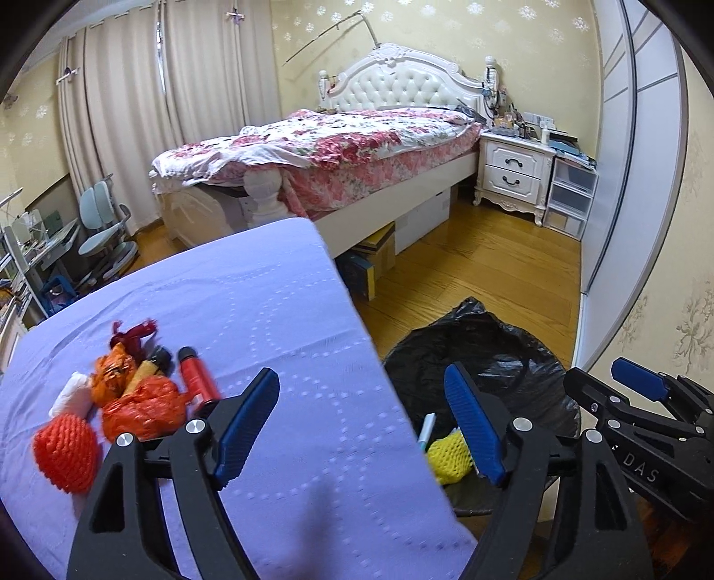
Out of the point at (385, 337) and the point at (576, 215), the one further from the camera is the point at (576, 215).
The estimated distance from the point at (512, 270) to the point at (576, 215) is 82 cm.
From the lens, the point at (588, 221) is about 126 cm away.
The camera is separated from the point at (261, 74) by 220 cm.
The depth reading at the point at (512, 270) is 121 cm.
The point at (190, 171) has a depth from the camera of 81 cm.
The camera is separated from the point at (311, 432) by 15 cm.
